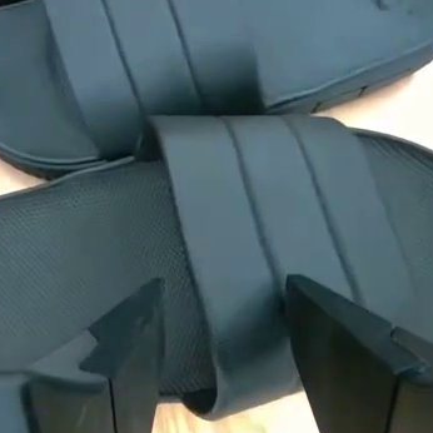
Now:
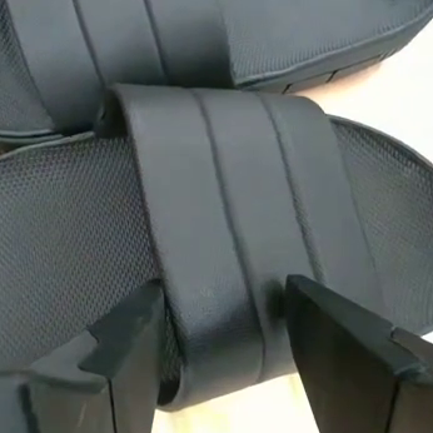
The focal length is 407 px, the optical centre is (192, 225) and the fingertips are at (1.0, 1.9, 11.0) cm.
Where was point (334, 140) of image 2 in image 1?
[363, 157]
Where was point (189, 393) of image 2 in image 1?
[227, 402]
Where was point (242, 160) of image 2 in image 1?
[274, 179]
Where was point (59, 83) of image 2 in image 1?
[104, 115]
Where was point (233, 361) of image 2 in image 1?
[267, 369]
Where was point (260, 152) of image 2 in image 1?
[288, 170]
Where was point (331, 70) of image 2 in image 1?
[361, 86]
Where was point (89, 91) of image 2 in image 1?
[130, 121]
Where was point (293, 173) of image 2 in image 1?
[323, 193]
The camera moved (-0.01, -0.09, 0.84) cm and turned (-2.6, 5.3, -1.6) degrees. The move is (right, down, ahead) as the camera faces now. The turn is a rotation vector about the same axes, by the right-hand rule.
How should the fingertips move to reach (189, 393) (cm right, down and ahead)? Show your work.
In image 1: (227, 402)
Lens distortion: small, but the point shifts too little to triangulate reliably
Estimated depth: about 11.2 cm
Right of the camera = (x - centre x) * depth / focal length = (189 - 192) * 11.2 / 407 = -0.1 cm
Down from the camera = (y - centre y) * depth / focal length = (393 - 225) * 11.2 / 407 = 4.6 cm
Offset = (right, down, depth) - fingertips = (-0.1, 4.6, 11.2) - (1.0, 1.9, 11.0) = (-1.1, 2.7, 0.2) cm
Would closing now pinch that exact spot? no
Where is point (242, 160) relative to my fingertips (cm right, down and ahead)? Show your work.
In image 1: (274, 179)
Lens distortion: small
Without the rotation = (274, 179) rotated by (2.6, -5.3, 1.6) degrees = (237, 163)
Disparity in x = 237 - 242 = -5 px, too small to triangulate
Estimated depth: about 12.5 cm
Right of the camera = (x - centre x) * depth / focal length = (242 - 192) * 12.5 / 407 = 1.5 cm
Down from the camera = (y - centre y) * depth / focal length = (160 - 225) * 12.5 / 407 = -2.0 cm
Offset = (right, down, depth) - fingertips = (1.5, -2.0, 12.5) - (1.0, 1.9, 11.0) = (0.5, -3.9, 1.5) cm
Would closing now pinch that exact spot? no
